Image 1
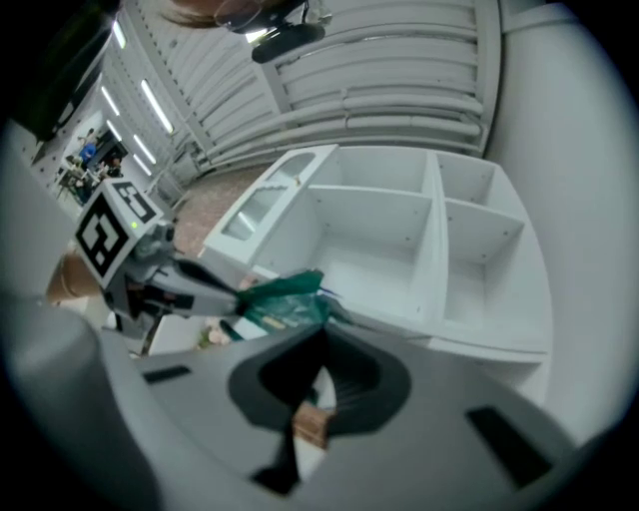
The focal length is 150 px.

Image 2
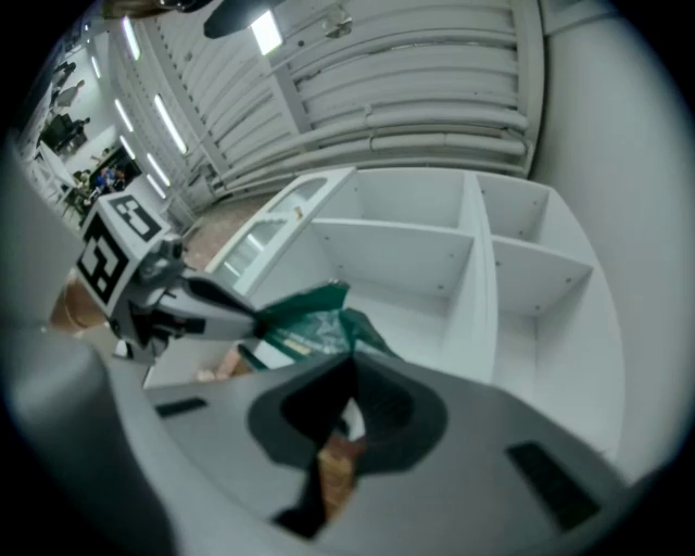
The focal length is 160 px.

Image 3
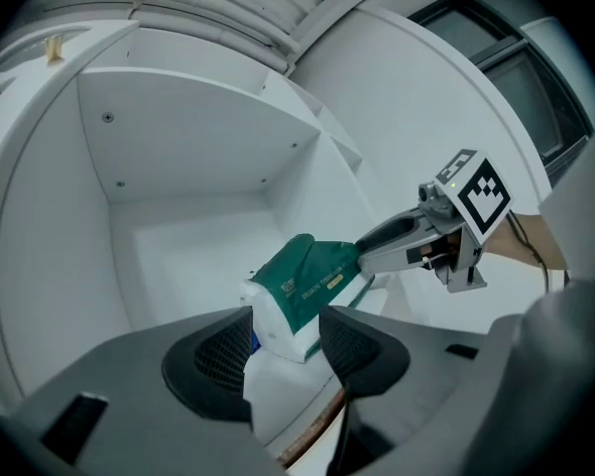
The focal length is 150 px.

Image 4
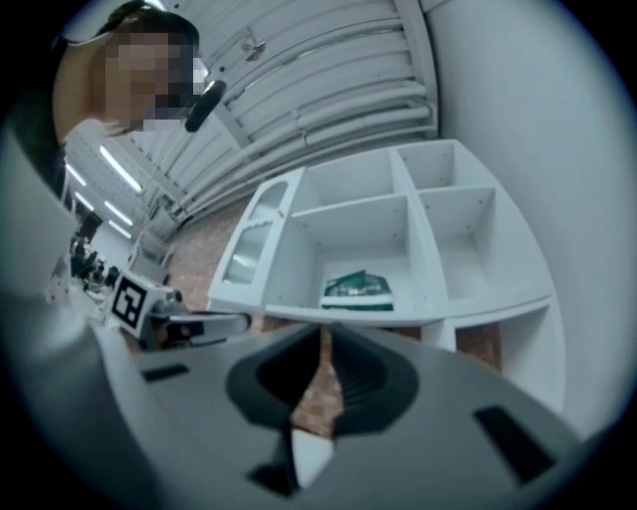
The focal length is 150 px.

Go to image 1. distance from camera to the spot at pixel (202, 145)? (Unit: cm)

193.3 cm

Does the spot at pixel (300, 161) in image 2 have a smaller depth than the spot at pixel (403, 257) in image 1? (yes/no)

no

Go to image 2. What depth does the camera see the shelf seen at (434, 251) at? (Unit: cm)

31.9 cm

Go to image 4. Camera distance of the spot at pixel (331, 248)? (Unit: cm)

66.6 cm

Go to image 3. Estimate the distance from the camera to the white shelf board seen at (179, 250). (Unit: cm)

24.2 cm

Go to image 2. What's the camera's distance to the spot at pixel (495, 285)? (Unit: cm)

19.2 cm

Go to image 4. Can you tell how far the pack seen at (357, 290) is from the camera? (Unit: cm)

31.9 cm

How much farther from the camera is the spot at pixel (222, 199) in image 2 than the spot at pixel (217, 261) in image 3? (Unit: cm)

235.0 cm

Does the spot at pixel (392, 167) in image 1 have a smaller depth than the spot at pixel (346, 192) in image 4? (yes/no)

yes

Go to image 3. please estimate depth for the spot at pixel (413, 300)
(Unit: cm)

47.9 cm

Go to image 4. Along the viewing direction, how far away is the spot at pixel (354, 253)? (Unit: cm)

61.6 cm

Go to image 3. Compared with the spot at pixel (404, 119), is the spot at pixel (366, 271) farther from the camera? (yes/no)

no

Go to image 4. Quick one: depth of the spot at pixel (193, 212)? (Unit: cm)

201.1 cm

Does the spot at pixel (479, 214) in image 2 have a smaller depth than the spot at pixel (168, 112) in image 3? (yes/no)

no

